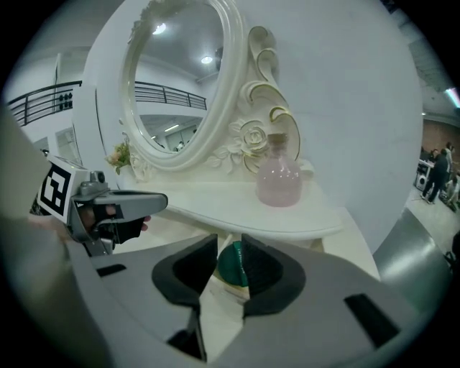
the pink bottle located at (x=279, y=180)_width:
2.5 in
